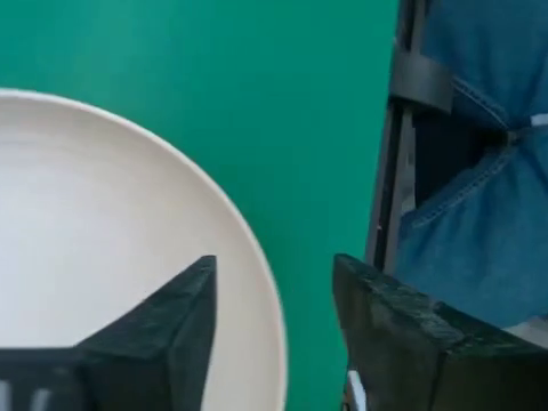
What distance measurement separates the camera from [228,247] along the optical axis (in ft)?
0.484

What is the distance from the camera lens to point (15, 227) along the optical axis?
140 millimetres

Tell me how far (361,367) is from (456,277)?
50.4cm

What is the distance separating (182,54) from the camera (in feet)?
0.552

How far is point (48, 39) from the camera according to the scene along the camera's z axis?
0.150 metres

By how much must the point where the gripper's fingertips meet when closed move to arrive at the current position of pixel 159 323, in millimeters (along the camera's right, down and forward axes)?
(-20, 0, -47)

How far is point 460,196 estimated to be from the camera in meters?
0.543

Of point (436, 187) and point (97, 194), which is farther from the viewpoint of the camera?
point (436, 187)

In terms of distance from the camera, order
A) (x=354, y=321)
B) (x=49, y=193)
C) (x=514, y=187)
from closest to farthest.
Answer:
(x=354, y=321) < (x=49, y=193) < (x=514, y=187)

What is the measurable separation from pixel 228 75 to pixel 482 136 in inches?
20.06

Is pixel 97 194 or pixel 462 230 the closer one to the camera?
pixel 97 194

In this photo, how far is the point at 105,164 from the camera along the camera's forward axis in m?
0.140

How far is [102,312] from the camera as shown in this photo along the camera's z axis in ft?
0.486

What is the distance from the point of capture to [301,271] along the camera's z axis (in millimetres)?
185

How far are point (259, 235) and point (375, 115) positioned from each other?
0.088 m

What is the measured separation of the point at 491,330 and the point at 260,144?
0.435ft

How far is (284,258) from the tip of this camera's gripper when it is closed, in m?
0.073

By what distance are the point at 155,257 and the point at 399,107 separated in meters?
0.153

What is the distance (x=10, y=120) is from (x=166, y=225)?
69 mm

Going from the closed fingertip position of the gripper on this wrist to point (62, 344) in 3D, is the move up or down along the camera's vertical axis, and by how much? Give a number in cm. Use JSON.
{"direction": "down", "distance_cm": 3.7}

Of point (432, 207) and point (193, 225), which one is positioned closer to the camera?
point (193, 225)

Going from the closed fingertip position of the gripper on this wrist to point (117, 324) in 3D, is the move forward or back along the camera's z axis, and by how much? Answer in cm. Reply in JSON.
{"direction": "back", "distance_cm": 4.8}

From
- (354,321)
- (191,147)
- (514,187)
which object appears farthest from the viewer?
(514,187)

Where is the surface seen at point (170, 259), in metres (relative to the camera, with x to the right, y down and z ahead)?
(-0.043, 0.022, 0.150)

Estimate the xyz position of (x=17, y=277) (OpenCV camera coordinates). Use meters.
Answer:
(-0.103, 0.029, 0.139)

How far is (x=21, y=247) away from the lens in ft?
0.460

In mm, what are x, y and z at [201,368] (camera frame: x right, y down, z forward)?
(-17, 37, 83)
